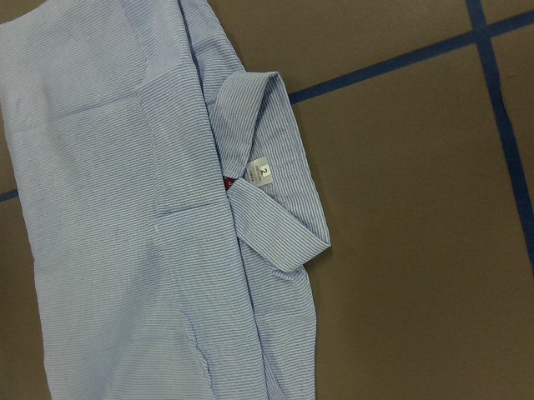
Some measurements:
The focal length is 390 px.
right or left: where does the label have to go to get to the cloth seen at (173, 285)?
left
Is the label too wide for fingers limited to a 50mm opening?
no
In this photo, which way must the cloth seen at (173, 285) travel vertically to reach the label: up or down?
up
